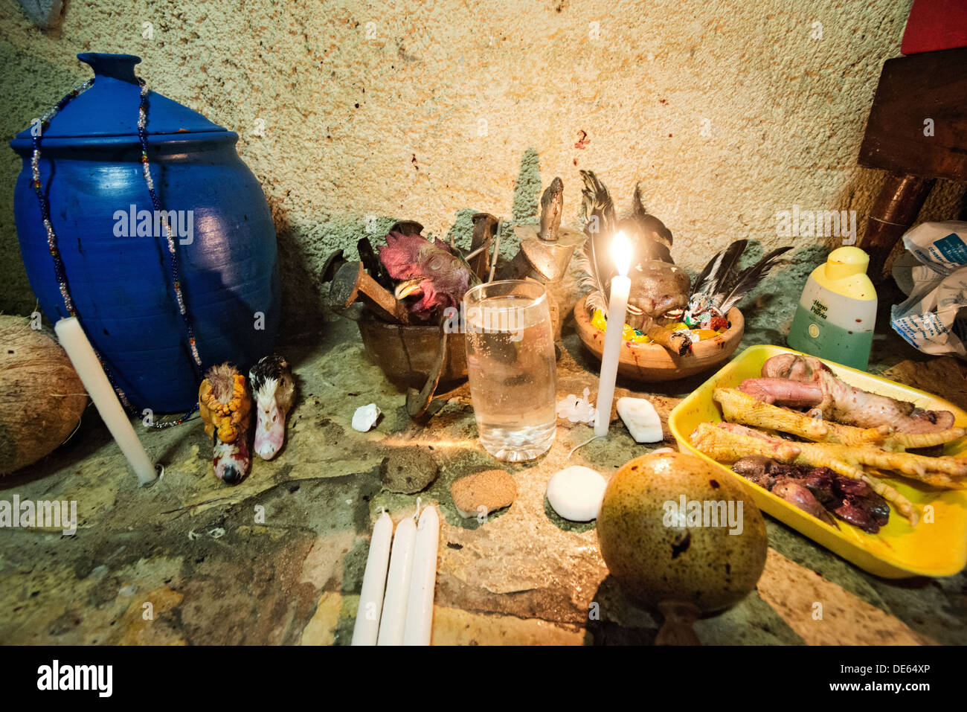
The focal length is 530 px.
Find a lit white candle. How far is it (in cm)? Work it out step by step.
Pixel: (614, 331)
Endpoints: (600, 434), (624, 234)
Size in pixels = √((624 - 600)² + (434 - 234)²) = 201 px
Real size ≈ 17.0 cm
Depth = focal length × real size / size in pixels = 530 × 17.0 / 201 = 44.8 cm
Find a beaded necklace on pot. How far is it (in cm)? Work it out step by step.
Pixel: (166, 232)
Endpoints: (74, 90), (166, 427)
Size in pixels = √((166 - 74)² + (427 - 90)²) = 349 px
Real size ≈ 32.7 cm
Depth = focal length × real size / size in pixels = 530 × 32.7 / 349 = 49.7 cm
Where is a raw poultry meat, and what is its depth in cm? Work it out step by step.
Pixel: (837, 398)
Endpoints: (747, 379), (951, 427)
Size in pixels = √((951 - 747)² + (427 - 379)²) = 210 px
Real size ≈ 18.4 cm
Depth = focal length × real size / size in pixels = 530 × 18.4 / 210 = 46.4 cm
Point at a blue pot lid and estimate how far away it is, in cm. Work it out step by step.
Pixel: (119, 106)
Endpoints: (20, 132), (229, 132)
Size in pixels = 229 - 20 = 209 px
Real size ≈ 19.7 cm
Depth = focal length × real size / size in pixels = 530 × 19.7 / 209 = 50.0 cm
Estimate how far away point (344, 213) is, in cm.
68.6
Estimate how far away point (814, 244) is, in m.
0.670
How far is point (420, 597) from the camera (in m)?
0.364
